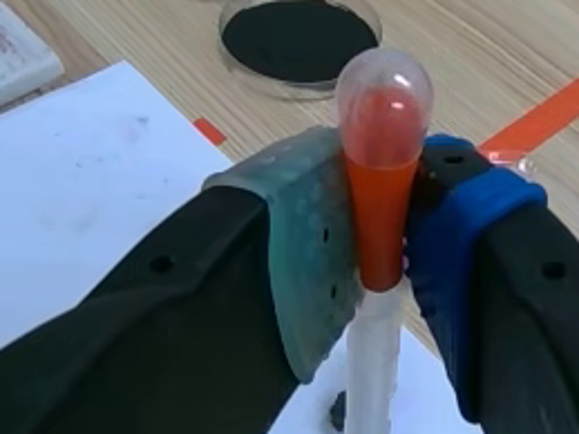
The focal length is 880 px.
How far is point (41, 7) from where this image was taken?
1.665ft

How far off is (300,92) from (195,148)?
0.064m

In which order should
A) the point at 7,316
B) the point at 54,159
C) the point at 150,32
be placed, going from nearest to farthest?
the point at 7,316 → the point at 54,159 → the point at 150,32

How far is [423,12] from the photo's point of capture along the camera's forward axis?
0.515 m

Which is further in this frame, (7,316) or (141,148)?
(141,148)

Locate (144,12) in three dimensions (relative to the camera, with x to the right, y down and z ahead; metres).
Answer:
(-0.080, -0.115, 0.508)

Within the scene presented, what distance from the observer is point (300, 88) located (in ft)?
1.549

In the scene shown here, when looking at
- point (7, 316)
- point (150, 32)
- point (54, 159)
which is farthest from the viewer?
point (150, 32)

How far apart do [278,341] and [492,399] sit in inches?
1.05

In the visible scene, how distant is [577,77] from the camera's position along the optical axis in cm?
48.5

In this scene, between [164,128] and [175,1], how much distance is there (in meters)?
0.099

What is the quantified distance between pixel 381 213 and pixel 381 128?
0.044 ft

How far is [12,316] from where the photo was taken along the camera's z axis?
0.392 metres

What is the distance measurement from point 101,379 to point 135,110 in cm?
39.6

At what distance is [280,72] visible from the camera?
47.8 cm

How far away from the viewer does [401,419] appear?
0.363 metres

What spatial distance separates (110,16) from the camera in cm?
50.6

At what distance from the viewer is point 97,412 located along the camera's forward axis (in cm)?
7.6

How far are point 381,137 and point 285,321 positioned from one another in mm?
25

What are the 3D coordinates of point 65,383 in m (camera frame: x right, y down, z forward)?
(-0.017, 0.013, 0.075)

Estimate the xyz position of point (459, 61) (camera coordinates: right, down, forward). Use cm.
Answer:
(9.7, -8.9, 49.1)

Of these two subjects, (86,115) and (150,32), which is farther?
(150,32)

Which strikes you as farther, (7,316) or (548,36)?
(548,36)
